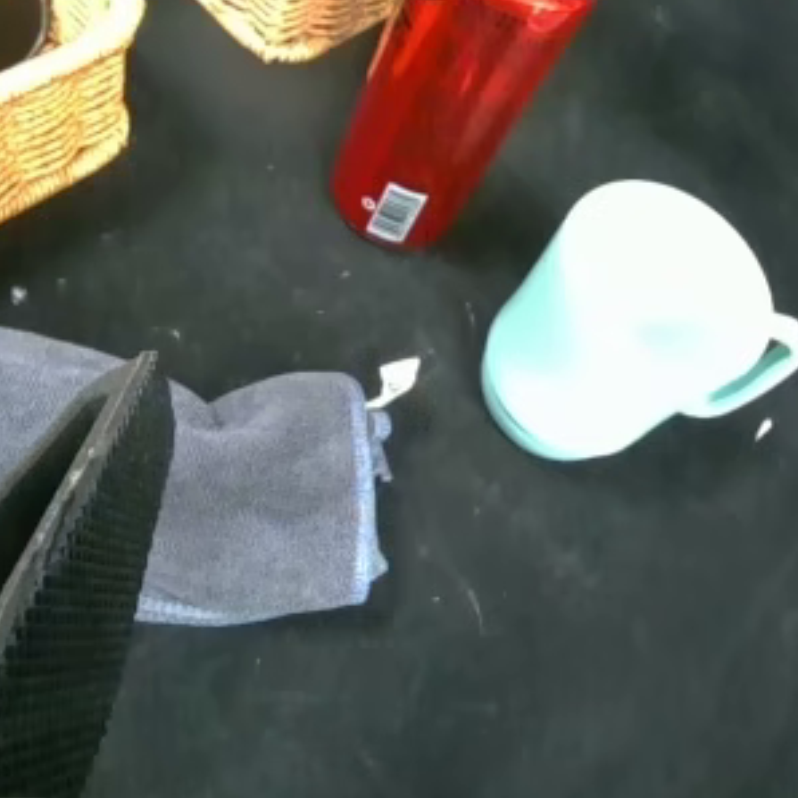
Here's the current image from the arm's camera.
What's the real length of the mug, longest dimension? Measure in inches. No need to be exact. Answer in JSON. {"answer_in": 4}
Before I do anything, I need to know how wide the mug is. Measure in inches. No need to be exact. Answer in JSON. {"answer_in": 3}
